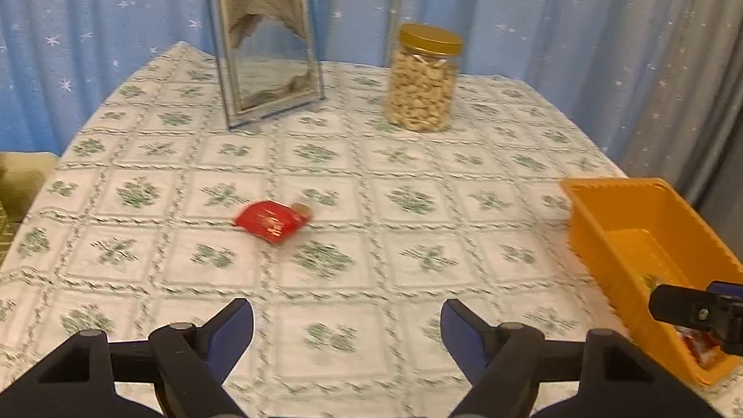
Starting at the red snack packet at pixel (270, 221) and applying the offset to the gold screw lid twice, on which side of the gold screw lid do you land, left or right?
right
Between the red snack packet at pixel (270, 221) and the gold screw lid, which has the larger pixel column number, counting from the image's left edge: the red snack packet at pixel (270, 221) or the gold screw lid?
the gold screw lid
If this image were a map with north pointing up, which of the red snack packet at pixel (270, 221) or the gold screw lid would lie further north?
the gold screw lid
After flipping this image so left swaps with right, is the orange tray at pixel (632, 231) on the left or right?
left
